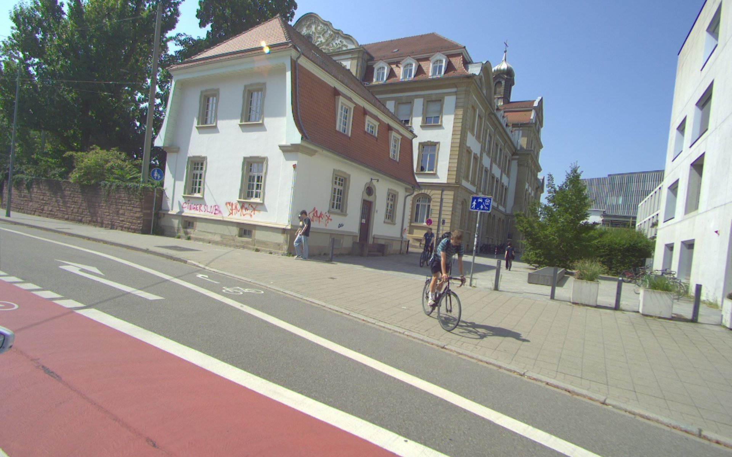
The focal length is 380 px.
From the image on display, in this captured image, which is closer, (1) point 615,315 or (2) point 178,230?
(1) point 615,315

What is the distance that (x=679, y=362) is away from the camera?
5.96 m

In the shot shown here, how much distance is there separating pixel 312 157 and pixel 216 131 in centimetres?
519

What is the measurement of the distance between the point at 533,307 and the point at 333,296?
493cm

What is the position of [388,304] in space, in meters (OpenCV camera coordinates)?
(0.45, 1.39, 8.22)

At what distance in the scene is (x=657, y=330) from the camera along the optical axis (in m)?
7.96

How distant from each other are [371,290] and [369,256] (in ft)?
30.4

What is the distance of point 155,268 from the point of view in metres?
9.78

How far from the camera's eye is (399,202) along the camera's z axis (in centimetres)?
2333

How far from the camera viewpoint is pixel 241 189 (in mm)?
16415

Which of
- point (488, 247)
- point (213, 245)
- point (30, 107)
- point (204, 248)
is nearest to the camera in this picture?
point (204, 248)

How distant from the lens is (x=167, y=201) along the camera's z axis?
19.0 m

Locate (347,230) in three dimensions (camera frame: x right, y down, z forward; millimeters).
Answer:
(-1018, -405, 18503)

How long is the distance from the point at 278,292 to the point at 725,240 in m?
14.9

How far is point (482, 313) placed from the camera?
8.21 meters

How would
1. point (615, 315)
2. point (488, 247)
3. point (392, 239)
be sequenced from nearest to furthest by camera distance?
1. point (615, 315)
2. point (392, 239)
3. point (488, 247)

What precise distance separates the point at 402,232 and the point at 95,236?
15.9 metres

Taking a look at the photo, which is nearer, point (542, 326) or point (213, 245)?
point (542, 326)

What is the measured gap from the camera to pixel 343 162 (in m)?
17.3

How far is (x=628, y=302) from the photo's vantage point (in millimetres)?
11734

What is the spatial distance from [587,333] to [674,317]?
4.19 meters

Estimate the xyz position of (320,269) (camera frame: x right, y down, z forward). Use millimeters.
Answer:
(-1559, 977, 12472)

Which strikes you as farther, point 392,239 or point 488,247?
point 488,247
